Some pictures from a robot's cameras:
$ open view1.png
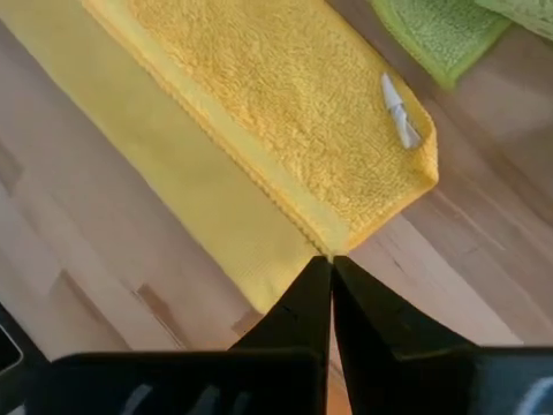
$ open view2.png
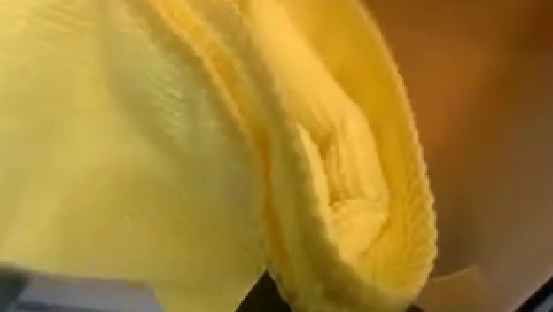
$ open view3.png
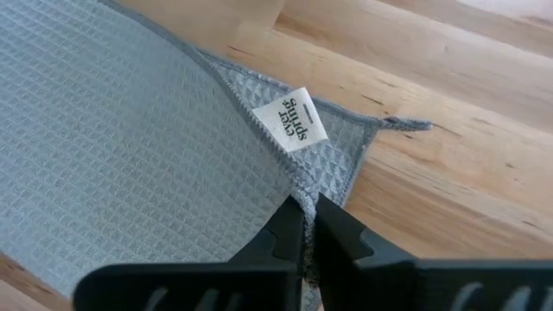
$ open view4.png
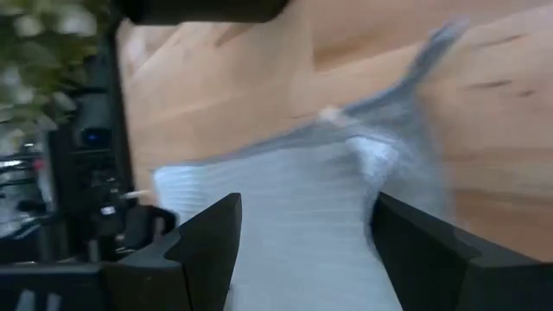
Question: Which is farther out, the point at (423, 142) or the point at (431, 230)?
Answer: the point at (423, 142)

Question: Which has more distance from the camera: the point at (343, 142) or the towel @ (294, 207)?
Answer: the towel @ (294, 207)

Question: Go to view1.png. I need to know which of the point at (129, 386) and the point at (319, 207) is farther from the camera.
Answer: the point at (319, 207)

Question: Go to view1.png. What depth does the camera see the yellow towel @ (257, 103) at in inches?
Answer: 7.8 inches

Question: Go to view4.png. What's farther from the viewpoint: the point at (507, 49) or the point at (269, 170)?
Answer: the point at (269, 170)

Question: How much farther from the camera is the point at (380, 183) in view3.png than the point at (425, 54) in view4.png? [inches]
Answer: 2.3 inches

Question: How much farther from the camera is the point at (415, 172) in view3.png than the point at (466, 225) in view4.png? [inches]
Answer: 2.4 inches

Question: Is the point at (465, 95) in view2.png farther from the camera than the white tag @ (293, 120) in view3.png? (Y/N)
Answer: Y

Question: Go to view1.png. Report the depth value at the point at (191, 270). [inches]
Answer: 9.6 inches

